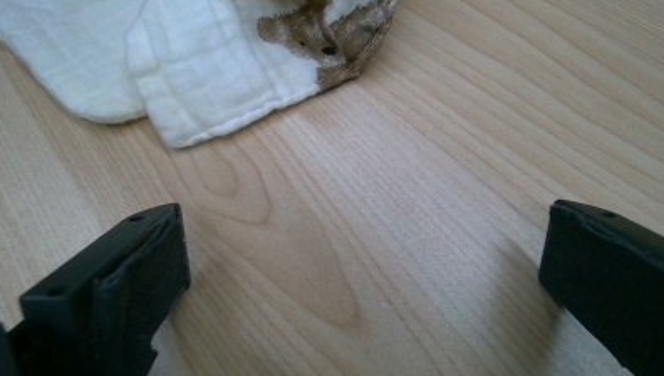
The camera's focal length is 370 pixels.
Prompt: Which has the larger distance to the camera, point (x=421, y=36) or point (x=86, y=148)?
Response: Point (x=421, y=36) is deeper.

Prompt: Tell me the distance from the viewpoint to point (x=527, y=334). I need it in millimeters.
Response: About 90 millimetres.

Prompt: Distance from camera to point (x=190, y=42): does it exceed 50 millimetres? Write 1 for yes and 0 for no.
Response: 1

Prompt: depth from camera for point (x=517, y=210)
I need it in millimeters.
Response: Roughly 105 millimetres from the viewpoint.

Prompt: How far away does point (x=349, y=281) sit from the point where this was shot? I need it in millimeters.
Response: 96 millimetres from the camera.

Prompt: Is point (x=431, y=284) less than 50 millimetres out from the lens? Write 1 for yes and 0 for no.
Response: 0

